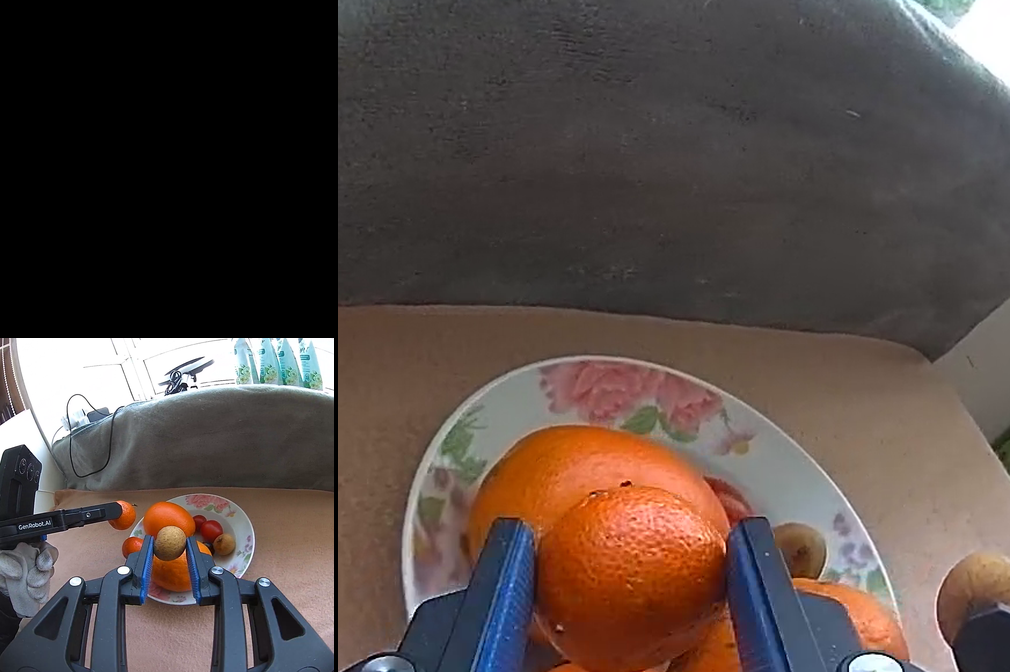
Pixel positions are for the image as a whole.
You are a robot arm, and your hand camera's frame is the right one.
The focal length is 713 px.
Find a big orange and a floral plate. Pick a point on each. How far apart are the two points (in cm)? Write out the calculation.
Big orange: at (565, 474), depth ≈ 17.3 cm
Floral plate: at (647, 396), depth ≈ 26.5 cm
Difference across the image ≈ 2.6 cm
Depth difference = 26.5 − 17.3 = 9.2 cm
Straight-line distance = √(difference across the image² + depth difference²) = √(2.6² + 9.2²) = 9.6 cm
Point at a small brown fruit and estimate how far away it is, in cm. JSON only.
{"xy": [979, 584], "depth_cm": 14.7}
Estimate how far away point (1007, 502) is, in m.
0.40
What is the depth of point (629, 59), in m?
0.20
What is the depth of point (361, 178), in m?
0.18
